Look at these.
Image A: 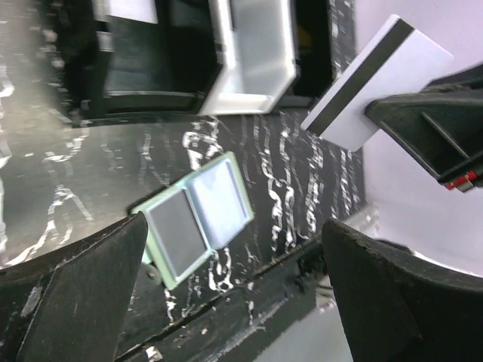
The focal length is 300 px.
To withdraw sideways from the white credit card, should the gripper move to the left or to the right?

left

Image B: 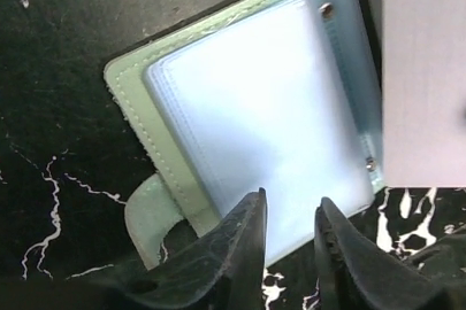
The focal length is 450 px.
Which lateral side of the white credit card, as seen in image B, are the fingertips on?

left

